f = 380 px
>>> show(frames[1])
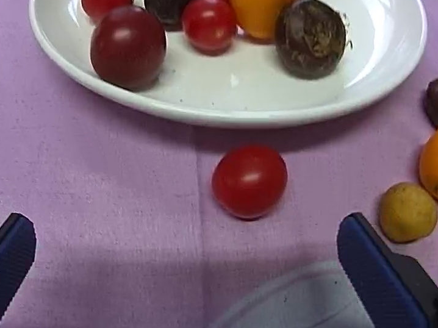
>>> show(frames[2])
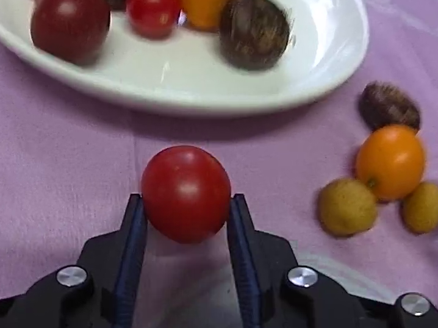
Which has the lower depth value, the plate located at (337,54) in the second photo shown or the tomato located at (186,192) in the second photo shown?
the tomato
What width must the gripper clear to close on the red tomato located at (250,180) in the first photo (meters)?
about 0.029 m
